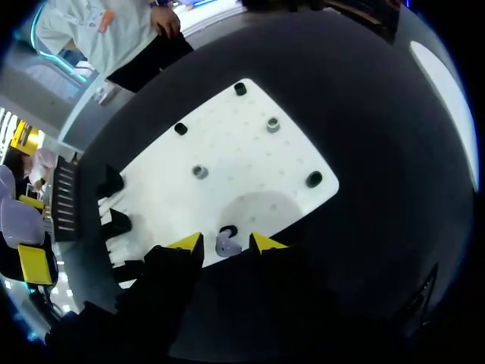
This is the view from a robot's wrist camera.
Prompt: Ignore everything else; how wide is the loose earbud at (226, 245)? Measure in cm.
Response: 1.4 centimeters

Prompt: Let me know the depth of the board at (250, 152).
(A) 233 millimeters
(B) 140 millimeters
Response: B

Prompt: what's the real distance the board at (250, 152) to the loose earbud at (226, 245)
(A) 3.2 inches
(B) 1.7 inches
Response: A

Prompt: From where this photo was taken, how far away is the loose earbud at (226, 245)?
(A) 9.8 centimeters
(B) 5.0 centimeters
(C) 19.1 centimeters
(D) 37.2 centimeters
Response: A

